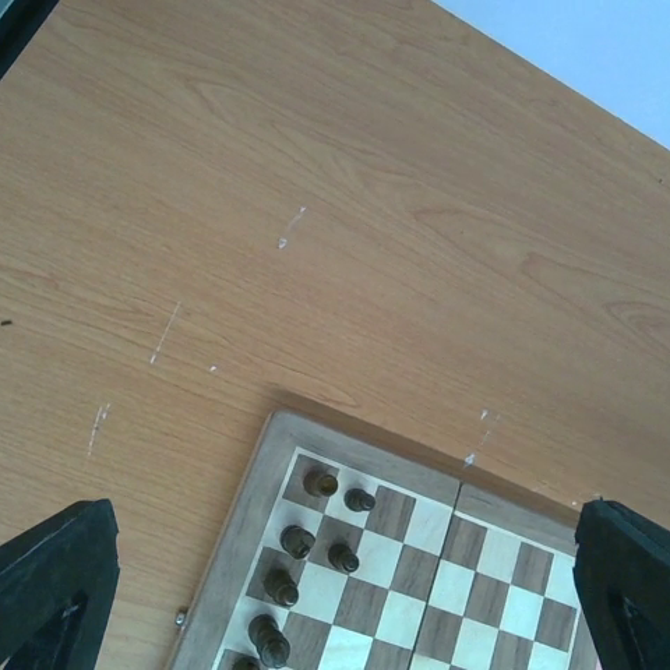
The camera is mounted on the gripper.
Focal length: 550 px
The forward offset of the board at column 452, row 589 from the gripper's fingertips along the gripper's axis is 19.3 cm.
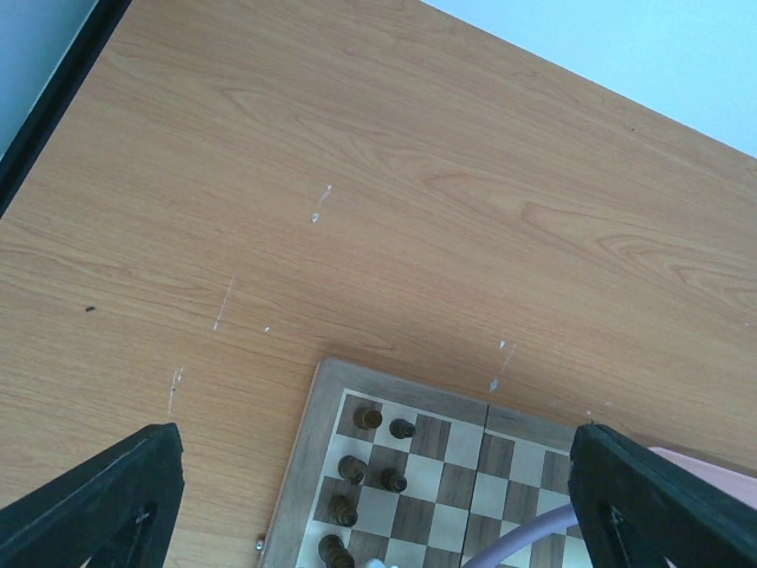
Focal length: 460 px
The forward offset of the dark brown pawn at column 343, row 509 from the gripper's fingertips along the gripper's axis is 14.9 cm.
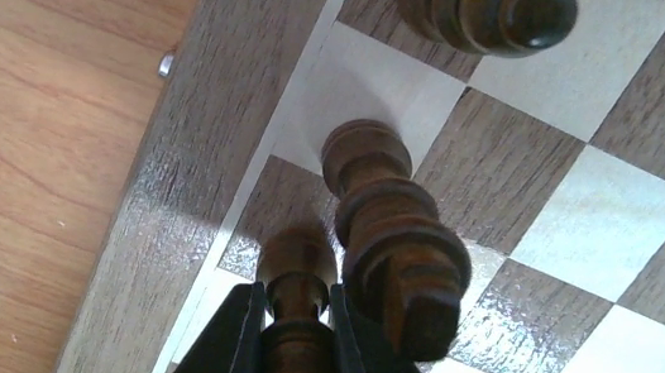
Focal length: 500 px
The forward offset of the glossy checkered wooden board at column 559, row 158 from the gripper's fingertips along the gripper's axis is 2.1 cm.
